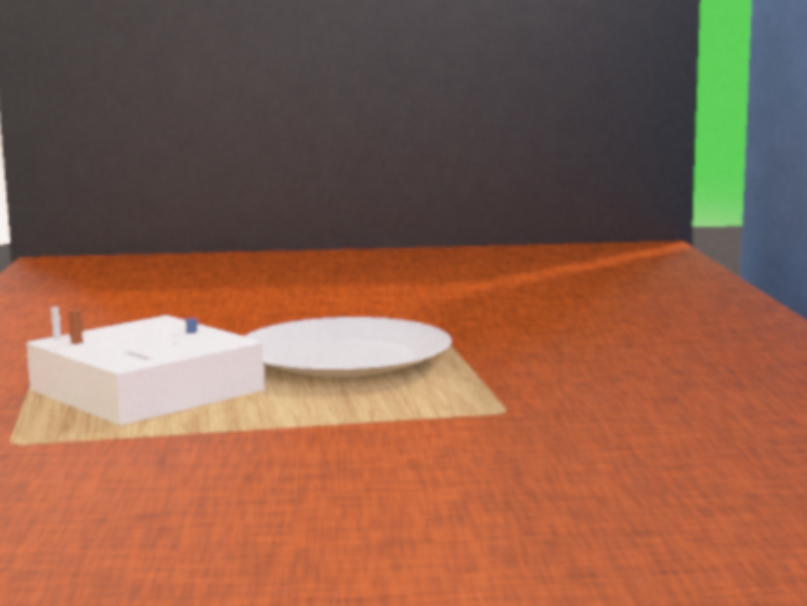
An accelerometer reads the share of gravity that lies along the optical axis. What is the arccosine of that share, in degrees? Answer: 78
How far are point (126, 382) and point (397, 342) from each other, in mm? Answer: 286
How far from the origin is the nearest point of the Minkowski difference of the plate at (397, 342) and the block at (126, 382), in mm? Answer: 12
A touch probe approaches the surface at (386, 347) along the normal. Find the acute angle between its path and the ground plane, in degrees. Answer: 88
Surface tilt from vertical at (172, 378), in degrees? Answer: 0
